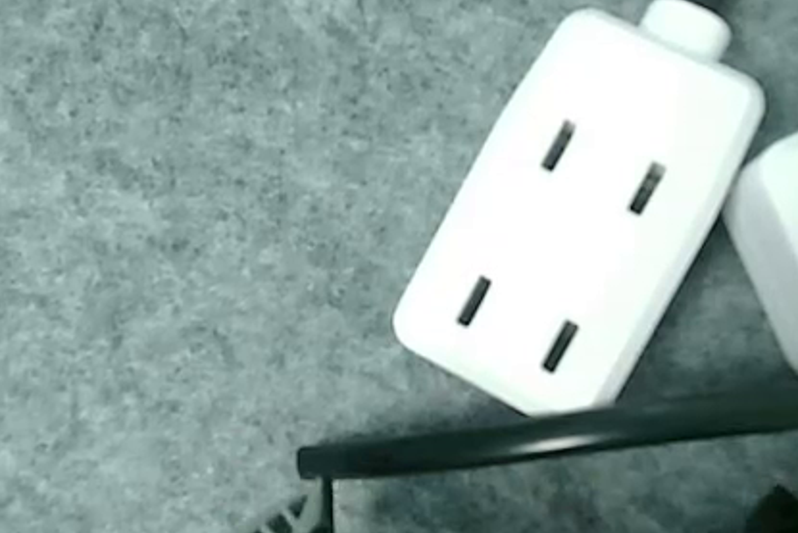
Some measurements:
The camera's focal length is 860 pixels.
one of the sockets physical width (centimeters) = 3.0
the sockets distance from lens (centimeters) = 10.6
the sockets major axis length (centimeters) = 5.6
